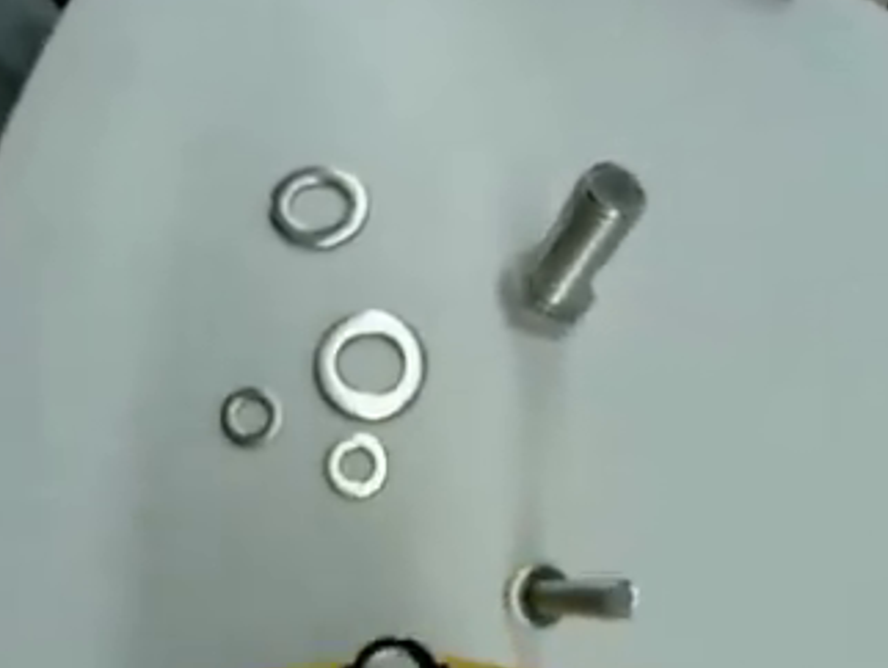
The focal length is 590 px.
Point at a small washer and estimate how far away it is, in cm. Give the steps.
Location: (313, 178)
Opposite edges: (271, 208), (368, 208)
Span in pixels = 368 - 271 = 97 px
Physical span ~ 3.5 cm
Distance from the camera = focal length * physical span / span in pixels = 590 * 3.5 / 97 = 21.3 cm
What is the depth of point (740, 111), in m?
0.23
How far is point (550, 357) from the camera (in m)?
0.19
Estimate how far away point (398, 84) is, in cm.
22.2
